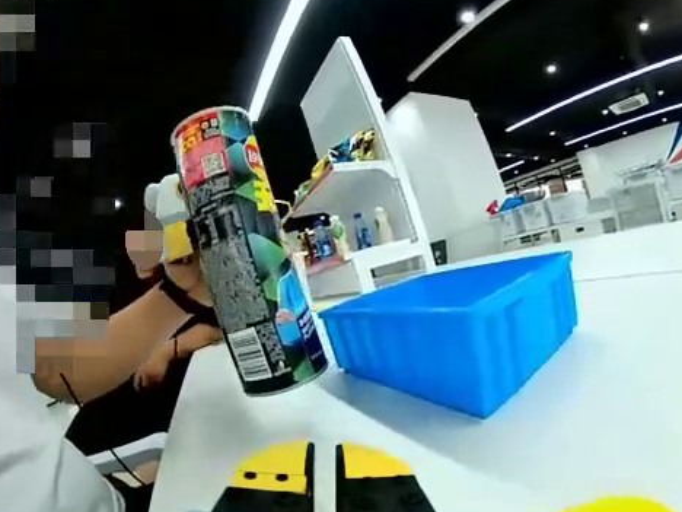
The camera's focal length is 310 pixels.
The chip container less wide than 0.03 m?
No.

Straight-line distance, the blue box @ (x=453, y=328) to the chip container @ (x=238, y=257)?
A straight line from the blue box to the chip container would be 0.137 m long.

